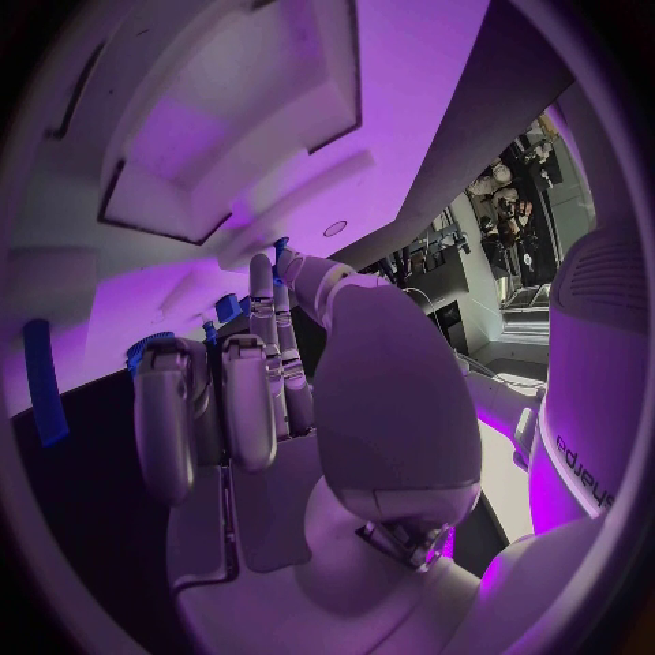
Operator: Tell me the distance from the viewpoint to the spot at pixel (171, 266).
A: 55 mm B: 84 mm C: 36 mm
Robot: B
Operator: Estimate the distance between the camera and the spot at pixel (163, 242).
A: 120 mm B: 64 mm
Robot: B
Operator: How far is the spot at pixel (255, 228) from me, looking through this camera?
A: 99 mm B: 206 mm
Robot: A
Operator: Please estimate how far the spot at pixel (255, 228) lies from the spot at pixel (171, 266).
A: 30 mm B: 101 mm C: 55 mm
Robot: C
Operator: How far into the scene is the spot at pixel (268, 204), counting from the camera?
A: 19 mm B: 9 mm C: 41 mm D: 88 mm
Robot: D
Operator: Could you estimate how far the spot at pixel (224, 265) is from the camera?
A: 198 mm B: 113 mm
Robot: B
Operator: distance camera the spot at pixel (445, 194)
A: 223 mm B: 386 mm
Robot: A
